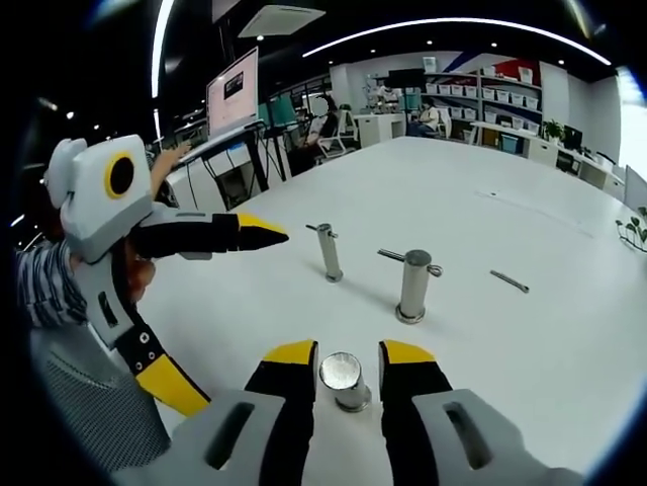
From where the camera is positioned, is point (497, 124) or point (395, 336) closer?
point (395, 336)

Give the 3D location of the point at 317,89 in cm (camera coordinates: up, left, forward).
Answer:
(436.7, 51.1, 472.3)

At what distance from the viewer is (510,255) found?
205 mm

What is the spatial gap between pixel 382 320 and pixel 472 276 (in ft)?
0.37

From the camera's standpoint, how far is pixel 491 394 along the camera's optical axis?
9.8 centimetres

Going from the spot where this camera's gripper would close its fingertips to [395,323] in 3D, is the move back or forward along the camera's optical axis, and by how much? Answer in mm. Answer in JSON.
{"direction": "forward", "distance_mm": 47}

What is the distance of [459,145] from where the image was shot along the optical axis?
0.74 m

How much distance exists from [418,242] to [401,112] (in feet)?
13.74

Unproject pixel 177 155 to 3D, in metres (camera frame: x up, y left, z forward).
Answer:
(0.209, 0.358, 0.350)

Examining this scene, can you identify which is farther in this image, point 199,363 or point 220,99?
point 220,99

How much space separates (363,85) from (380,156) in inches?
222.70

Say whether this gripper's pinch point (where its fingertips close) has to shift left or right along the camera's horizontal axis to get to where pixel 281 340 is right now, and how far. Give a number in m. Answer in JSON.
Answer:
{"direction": "left", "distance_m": 0.053}

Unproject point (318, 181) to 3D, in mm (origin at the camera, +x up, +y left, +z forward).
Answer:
(158, 42, 494)

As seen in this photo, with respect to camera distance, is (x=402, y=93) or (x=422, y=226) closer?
(x=422, y=226)

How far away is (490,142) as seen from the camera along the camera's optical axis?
313.5 centimetres

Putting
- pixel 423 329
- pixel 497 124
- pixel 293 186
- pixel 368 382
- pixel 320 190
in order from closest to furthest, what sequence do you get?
pixel 368 382, pixel 423 329, pixel 320 190, pixel 293 186, pixel 497 124

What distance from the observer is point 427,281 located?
14.6 cm

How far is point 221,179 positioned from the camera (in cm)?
207.5

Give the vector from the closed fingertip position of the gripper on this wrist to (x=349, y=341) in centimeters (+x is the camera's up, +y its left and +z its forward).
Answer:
(-1.5, -0.7, 4.0)

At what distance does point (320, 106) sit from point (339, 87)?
371.2cm

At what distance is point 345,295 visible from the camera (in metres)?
0.21

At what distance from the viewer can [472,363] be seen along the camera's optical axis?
0.408 ft

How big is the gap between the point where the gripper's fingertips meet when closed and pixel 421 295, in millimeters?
71

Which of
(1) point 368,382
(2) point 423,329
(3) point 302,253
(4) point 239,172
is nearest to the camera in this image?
(1) point 368,382

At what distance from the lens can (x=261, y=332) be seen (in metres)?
0.18

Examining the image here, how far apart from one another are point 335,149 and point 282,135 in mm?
757

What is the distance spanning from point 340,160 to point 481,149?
618mm
